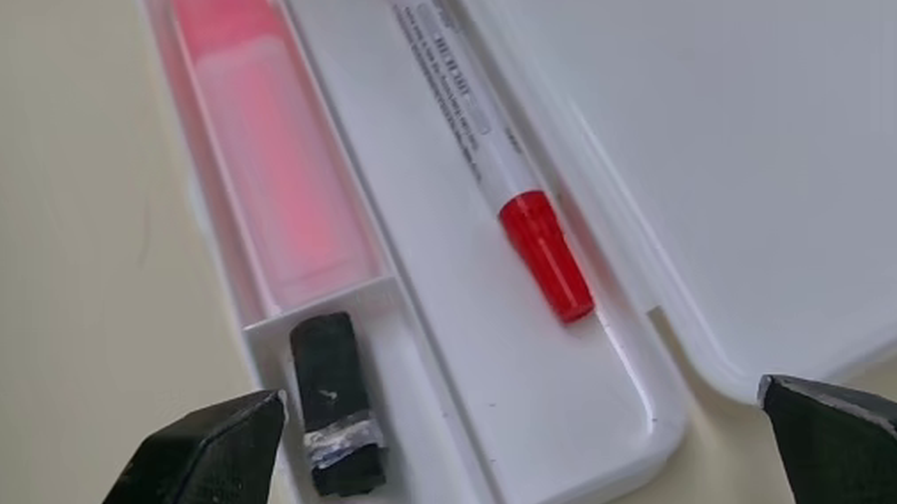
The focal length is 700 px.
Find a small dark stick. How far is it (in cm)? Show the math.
Pixel: (344, 441)
Edge pixels: (323, 317), (353, 494)
Span in pixels = √((353 − 323)² + (494 − 317)²) = 180 px
True span ≈ 4.0 cm
Distance = focal length × true span / span in pixels = 700 × 4.0 / 180 = 15.6 cm
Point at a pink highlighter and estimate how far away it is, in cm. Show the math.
Pixel: (284, 178)
Edge pixels: (214, 145), (320, 111)
Span in pixels = √((320 − 214)² + (145 − 111)²) = 111 px
True span ≈ 3.0 cm
Distance = focal length × true span / span in pixels = 700 × 3.0 / 111 = 18.9 cm
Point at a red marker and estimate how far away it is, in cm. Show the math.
Pixel: (490, 146)
Edge pixels: (460, 144), (505, 120)
Span in pixels = √((505 − 460)² + (144 − 120)²) = 51 px
True span ≈ 1.3 cm
Distance = focal length × true span / span in pixels = 700 × 1.3 / 51 = 17.8 cm
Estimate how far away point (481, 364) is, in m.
0.165
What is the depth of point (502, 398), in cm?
16.3
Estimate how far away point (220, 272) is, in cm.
17.1
